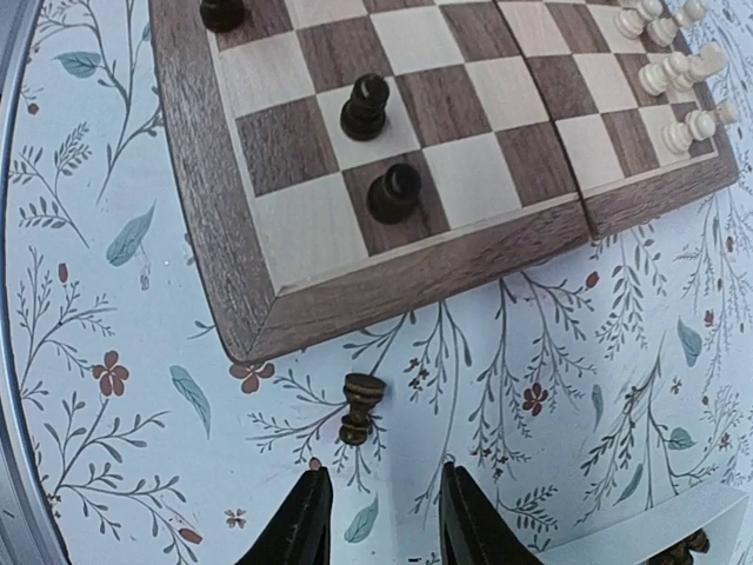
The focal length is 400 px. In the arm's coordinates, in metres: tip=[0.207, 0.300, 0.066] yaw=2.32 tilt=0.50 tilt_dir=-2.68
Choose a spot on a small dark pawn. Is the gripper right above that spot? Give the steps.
Small dark pawn: at (361, 117)
Spot straight below the gripper: (360, 419)
Error right in the image ≈ 0.000 m
Error up in the image ≈ 0.105 m
Image right, in the arm's axes = (cos(yaw), sin(yaw)) = (cos(2.32), sin(2.32)) = (-0.681, 0.732)
Image up, in the arm's axes = (-sin(yaw), cos(yaw)) = (-0.732, -0.681)
Move = error right · image right + error up · image up = 0.000 · (-0.681, 0.732) + 0.105 · (-0.732, -0.681) = (-0.077, -0.072) m
New position = tip + move = (0.207, 0.300) + (-0.077, -0.072) = (0.130, 0.228) m
Length of the move = √((-0.077)² + (-0.072)²) = 0.105 m
Lined up (within 0.02 m)? 0.105 ≥ 0.02, so no
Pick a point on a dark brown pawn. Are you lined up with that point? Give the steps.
Dark brown pawn: at (393, 194)
Spot straight below the gripper: (360, 419)
Error right in the image ≈ 0.007 m
Error up in the image ≈ 0.077 m
Image right, in the arm's axes = (cos(yaw), sin(yaw)) = (cos(2.32), sin(2.32)) = (-0.681, 0.732)
Image up, in the arm's axes = (-sin(yaw), cos(yaw)) = (-0.732, -0.681)
Move = error right · image right + error up · image up = 0.007 · (-0.681, 0.732) + 0.077 · (-0.732, -0.681) = (-0.061, -0.047) m
New position = tip + move = (0.207, 0.300) + (-0.061, -0.047) = (0.146, 0.253) m
Length of the move = √((-0.061)² + (-0.047)²) = 0.077 m
Lined up (within 0.02 m)? 0.077 ≥ 0.02, so no
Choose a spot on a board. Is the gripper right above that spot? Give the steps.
Board: at (515, 97)
Spot straight below the gripper: (360, 419)
Error right in the image ≈ 0.063 m
Error up in the image ≈ 0.125 m
Image right, in the arm's axes = (cos(yaw), sin(yaw)) = (cos(2.32), sin(2.32)) = (-0.681, 0.732)
Image up, in the arm's axes = (-sin(yaw), cos(yaw)) = (-0.732, -0.681)
Move = error right · image right + error up · image up = 0.063 · (-0.681, 0.732) + 0.125 · (-0.732, -0.681) = (-0.134, -0.039) m
New position = tip + move = (0.207, 0.300) + (-0.134, -0.039) = (0.073, 0.261) m
Length of the move = √((-0.134)² + (-0.039)²) = 0.140 m
Lined up (within 0.02 m)? 0.140 ≥ 0.02, so no
